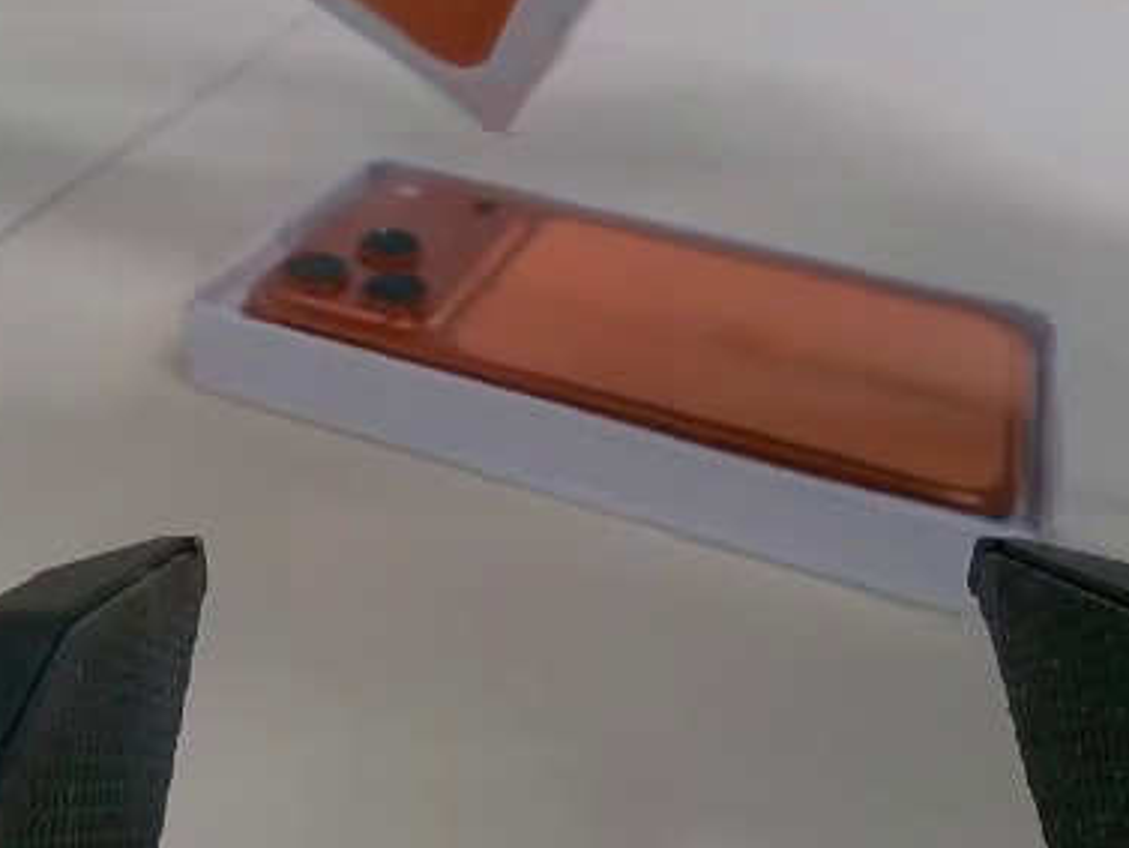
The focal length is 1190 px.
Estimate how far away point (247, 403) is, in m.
0.259
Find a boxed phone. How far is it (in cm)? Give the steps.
Position in the image: (825, 421)
Endpoints: (226, 270), (1057, 477)
Span in pixels = √((1057 - 226)² + (477 - 270)²) = 856 px
Real span ≈ 17.6 cm
Distance from the camera = focal length · real span / span in pixels = 1190 · 17.6 / 856 = 24.5 cm
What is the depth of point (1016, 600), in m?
0.095
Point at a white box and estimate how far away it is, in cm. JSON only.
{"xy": [905, 549], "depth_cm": 21.5}
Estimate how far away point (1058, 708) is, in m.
0.089
